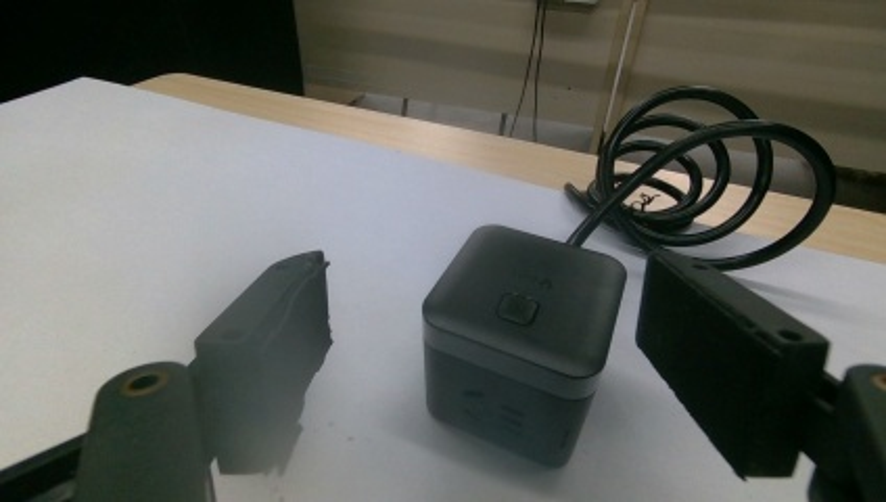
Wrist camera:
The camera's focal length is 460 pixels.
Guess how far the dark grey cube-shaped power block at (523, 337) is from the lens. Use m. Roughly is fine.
Depth: 0.14m.
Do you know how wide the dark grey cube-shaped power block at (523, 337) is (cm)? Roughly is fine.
The dark grey cube-shaped power block at (523, 337): about 6cm.
